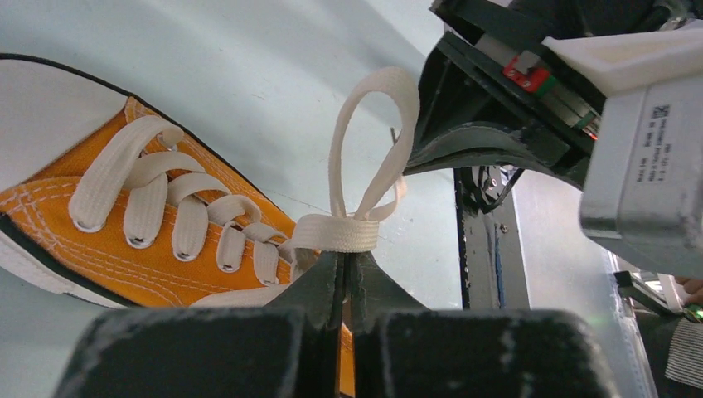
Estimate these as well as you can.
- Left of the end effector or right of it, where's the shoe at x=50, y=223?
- left
